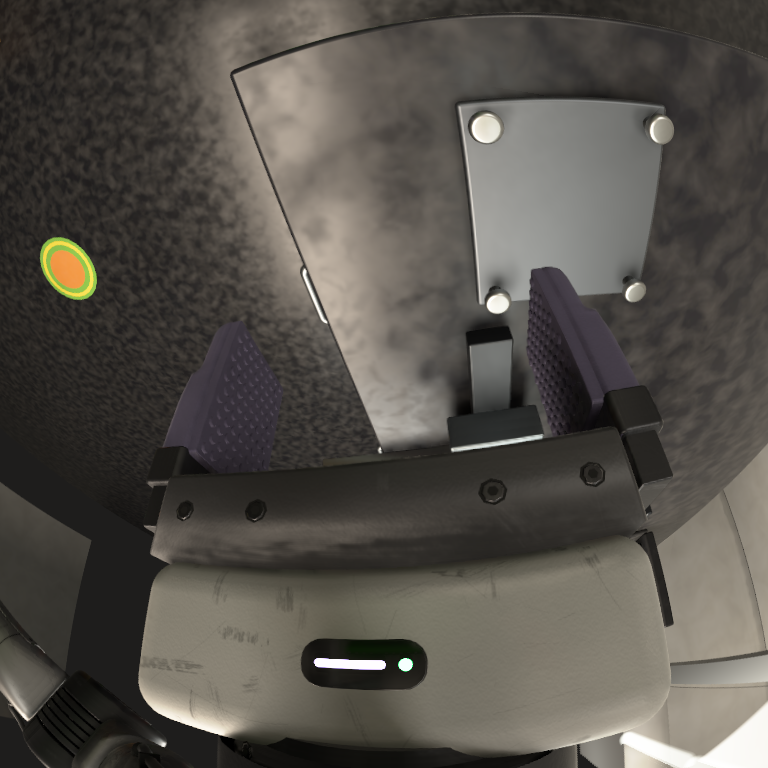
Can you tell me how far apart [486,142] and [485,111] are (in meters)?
0.024

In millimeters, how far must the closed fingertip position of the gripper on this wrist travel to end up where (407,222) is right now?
227

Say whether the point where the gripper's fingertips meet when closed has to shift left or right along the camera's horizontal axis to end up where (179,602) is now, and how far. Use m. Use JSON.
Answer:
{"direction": "left", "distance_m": 0.040}

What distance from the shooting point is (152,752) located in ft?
0.390

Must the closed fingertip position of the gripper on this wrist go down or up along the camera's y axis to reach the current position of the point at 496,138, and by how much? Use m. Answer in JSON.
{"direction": "up", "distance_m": 0.157}

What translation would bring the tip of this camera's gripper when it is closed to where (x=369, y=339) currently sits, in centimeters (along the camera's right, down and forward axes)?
(-1.8, -3.2, 29.5)

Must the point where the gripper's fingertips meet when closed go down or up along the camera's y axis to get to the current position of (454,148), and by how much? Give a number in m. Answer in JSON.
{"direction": "up", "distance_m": 0.171}

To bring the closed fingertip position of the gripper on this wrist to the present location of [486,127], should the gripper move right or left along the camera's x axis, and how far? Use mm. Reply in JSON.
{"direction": "right", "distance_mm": 69}

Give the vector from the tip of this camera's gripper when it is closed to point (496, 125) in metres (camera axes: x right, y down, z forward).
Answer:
(0.076, -0.163, 0.090)

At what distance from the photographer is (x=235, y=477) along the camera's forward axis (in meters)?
0.074

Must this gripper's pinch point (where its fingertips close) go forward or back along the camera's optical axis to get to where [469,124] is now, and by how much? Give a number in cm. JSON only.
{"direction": "forward", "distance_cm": 9.3}

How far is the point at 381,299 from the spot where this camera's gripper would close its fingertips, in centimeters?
26.3

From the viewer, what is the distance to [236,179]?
3.697ft

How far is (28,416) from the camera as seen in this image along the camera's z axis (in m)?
2.233

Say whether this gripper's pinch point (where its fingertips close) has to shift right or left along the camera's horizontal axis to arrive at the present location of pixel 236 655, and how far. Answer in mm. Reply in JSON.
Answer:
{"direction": "left", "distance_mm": 26}

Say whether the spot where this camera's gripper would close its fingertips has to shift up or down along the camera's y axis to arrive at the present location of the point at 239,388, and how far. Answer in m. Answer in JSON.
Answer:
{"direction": "down", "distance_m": 0.018}

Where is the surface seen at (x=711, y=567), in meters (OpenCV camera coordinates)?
(3.290, 1.843, 2.586)

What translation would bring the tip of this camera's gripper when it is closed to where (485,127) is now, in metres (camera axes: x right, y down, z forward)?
(0.068, -0.162, 0.092)

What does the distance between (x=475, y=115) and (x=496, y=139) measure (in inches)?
0.91

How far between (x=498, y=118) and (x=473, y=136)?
0.023 m
